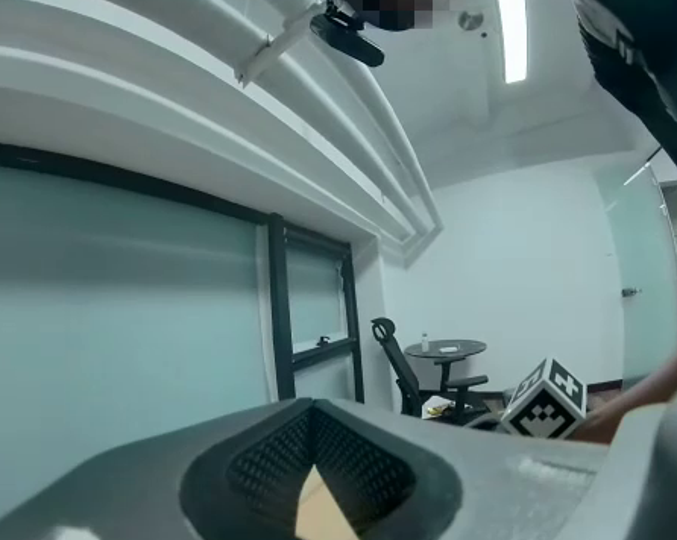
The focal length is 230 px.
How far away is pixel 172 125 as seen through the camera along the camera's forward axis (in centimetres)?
54.7

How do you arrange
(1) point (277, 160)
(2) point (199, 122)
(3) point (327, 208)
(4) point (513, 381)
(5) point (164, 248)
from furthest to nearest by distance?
1. (4) point (513, 381)
2. (3) point (327, 208)
3. (1) point (277, 160)
4. (5) point (164, 248)
5. (2) point (199, 122)

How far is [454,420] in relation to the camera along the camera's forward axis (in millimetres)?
1068

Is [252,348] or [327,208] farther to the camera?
[327,208]

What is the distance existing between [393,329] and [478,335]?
1.293 metres

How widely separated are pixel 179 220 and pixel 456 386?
158.0 cm

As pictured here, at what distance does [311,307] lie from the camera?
1.548 metres

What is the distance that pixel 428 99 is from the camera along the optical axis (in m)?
2.107

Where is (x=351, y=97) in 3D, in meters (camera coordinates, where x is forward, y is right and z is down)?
(1.914, 0.157, -1.622)

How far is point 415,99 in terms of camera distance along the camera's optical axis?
6.900 feet

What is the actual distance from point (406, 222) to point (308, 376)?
187.2 centimetres

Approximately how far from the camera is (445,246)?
252.8cm

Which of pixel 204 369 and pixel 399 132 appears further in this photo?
pixel 399 132

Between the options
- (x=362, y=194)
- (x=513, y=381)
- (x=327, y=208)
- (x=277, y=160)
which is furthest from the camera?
(x=513, y=381)

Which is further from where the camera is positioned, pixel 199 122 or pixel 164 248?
pixel 164 248

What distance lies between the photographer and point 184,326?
2.605 ft

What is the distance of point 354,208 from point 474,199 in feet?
5.136

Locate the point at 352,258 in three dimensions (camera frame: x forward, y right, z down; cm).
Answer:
(199.8, 12.6, -9.9)

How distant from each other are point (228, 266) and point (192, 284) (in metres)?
0.217

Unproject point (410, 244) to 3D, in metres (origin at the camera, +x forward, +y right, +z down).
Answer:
(2.725, 0.861, -0.302)

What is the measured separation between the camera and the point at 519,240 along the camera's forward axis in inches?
84.15

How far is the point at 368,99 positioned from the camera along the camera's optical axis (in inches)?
31.15

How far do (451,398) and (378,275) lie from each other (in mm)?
1081
